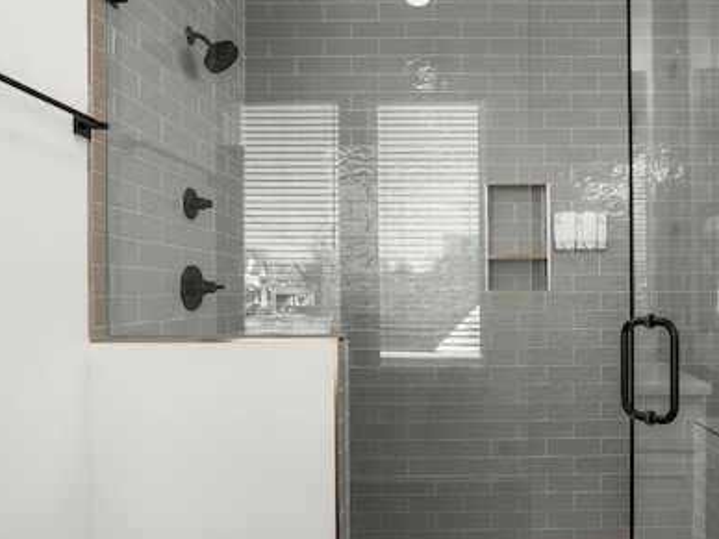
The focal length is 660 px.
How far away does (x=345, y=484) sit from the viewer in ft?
6.59

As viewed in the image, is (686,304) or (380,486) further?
(380,486)

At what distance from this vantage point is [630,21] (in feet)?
5.64

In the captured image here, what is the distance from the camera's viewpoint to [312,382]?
194cm

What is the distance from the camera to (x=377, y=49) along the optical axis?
2099mm

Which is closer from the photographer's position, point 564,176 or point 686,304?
point 686,304

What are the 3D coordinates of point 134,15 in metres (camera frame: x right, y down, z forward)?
(-0.67, -0.76, 2.15)

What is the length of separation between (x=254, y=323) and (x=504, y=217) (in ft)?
2.75

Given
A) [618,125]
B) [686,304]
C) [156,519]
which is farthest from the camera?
[618,125]

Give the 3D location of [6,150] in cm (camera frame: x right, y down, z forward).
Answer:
(-79, -27, 164)

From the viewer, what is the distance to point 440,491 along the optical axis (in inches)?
80.8

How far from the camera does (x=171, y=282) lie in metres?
2.10

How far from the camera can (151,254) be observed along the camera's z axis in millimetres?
2095

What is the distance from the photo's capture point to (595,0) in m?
3.22

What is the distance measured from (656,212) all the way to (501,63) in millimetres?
707

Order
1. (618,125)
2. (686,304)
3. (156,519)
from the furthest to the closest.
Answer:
(618,125) > (156,519) > (686,304)

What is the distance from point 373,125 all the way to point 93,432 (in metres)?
1.23

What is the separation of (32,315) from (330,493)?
909 mm

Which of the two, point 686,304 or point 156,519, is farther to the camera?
point 156,519

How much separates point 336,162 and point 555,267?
1.53 m

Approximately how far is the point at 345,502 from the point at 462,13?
1541 millimetres

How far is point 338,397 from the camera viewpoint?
1.94 meters

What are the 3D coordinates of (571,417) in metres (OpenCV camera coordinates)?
(1.03, 0.72, 3.10)
